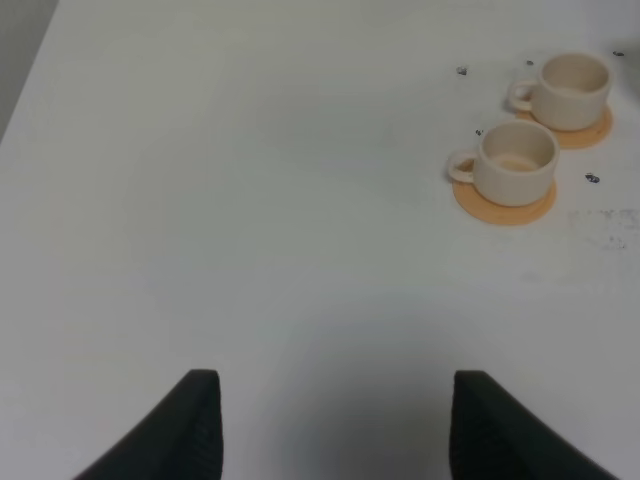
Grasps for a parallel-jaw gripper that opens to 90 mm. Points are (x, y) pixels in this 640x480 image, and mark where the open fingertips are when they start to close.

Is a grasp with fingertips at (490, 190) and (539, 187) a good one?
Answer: No

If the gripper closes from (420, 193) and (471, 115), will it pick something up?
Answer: No

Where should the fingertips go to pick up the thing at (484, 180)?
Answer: [[463, 142], [553, 217]]

